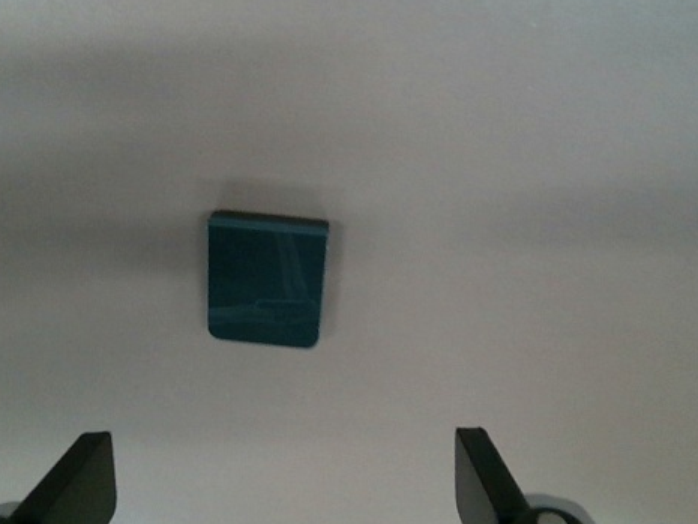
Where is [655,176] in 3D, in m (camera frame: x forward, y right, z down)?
(0.333, 0.174, -0.049)

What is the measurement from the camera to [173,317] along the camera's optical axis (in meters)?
0.383

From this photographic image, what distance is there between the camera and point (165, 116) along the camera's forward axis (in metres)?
0.327

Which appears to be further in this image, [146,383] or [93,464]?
[146,383]

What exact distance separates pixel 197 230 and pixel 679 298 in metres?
0.300

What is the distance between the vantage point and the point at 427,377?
397 millimetres

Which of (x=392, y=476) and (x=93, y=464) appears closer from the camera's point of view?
(x=93, y=464)

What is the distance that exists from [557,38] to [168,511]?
0.431 meters

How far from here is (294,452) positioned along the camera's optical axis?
16.88 inches

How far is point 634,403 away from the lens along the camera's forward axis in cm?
40.0

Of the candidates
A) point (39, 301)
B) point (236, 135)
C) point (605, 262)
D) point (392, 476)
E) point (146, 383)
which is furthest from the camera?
point (392, 476)

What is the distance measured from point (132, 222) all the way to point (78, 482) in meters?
0.250

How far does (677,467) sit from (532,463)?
0.100 m

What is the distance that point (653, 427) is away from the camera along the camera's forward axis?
0.407m

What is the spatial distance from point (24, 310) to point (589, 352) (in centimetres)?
37.5

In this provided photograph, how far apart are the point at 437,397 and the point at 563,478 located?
0.115 meters

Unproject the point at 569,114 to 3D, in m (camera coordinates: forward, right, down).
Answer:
(0.320, 0.121, -0.081)

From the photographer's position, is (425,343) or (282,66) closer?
(282,66)

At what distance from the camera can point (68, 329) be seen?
390mm

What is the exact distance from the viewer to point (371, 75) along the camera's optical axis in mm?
314

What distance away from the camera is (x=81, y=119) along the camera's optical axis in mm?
329

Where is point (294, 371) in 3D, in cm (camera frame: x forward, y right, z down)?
(39.8, -3.7, 7.4)

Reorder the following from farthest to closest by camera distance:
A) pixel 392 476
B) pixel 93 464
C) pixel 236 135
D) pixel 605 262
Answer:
pixel 392 476, pixel 605 262, pixel 236 135, pixel 93 464
